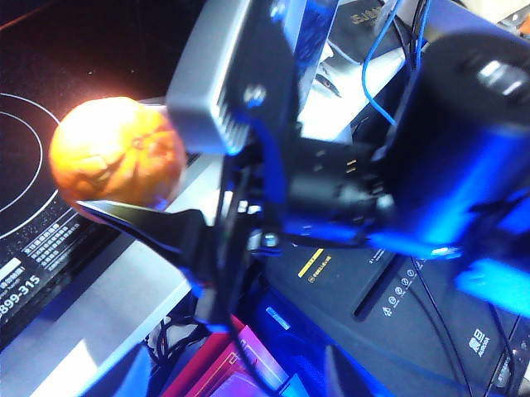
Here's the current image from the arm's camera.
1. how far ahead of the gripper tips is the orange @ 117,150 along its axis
12.5 centimetres.
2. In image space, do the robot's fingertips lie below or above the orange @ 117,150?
Below.
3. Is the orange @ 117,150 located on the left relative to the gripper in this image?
Yes.
